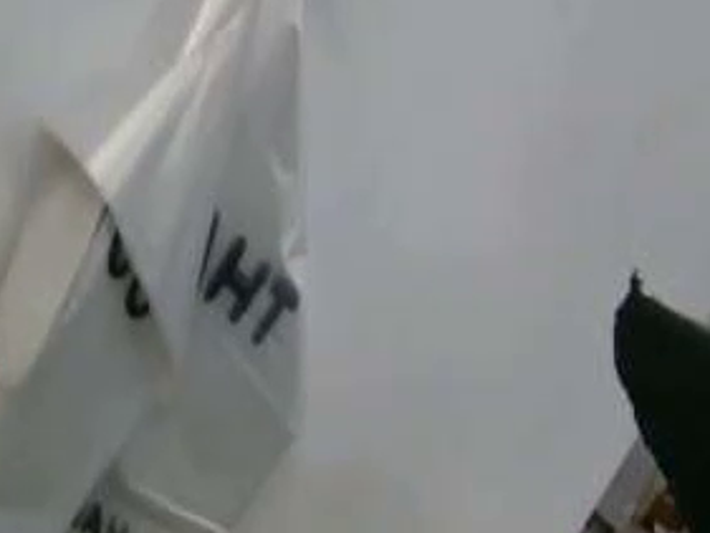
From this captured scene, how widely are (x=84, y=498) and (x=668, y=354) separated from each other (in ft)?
1.175

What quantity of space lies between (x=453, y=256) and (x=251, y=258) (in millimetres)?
162

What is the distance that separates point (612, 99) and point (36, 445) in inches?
16.19

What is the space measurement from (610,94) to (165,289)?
334 millimetres

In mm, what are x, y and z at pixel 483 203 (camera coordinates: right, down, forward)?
(81, -30, 550)

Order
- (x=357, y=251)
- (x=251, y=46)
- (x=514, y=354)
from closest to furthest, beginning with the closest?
1. (x=251, y=46)
2. (x=357, y=251)
3. (x=514, y=354)

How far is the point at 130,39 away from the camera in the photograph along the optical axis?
1.251 feet

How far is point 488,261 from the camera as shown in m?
0.572

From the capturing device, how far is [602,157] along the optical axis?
59.8cm

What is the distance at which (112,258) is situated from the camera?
366 millimetres

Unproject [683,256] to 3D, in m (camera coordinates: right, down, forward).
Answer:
(0.256, -0.005, 0.695)

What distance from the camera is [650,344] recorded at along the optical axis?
12.0 cm

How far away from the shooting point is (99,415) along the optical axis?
0.397 metres

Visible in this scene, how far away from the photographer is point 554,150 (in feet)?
1.868

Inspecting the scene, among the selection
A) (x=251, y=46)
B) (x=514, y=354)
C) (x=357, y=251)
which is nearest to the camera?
(x=251, y=46)

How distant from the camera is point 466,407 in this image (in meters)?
0.616

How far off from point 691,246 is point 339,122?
0.359 metres

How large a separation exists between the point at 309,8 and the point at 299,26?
0.015 meters

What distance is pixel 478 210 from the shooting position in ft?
1.804

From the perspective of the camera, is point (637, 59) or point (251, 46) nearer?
point (251, 46)

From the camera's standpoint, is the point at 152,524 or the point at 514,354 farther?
the point at 514,354

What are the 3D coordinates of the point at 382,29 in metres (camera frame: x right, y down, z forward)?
(0.014, -0.097, 0.460)

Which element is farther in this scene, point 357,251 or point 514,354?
point 514,354
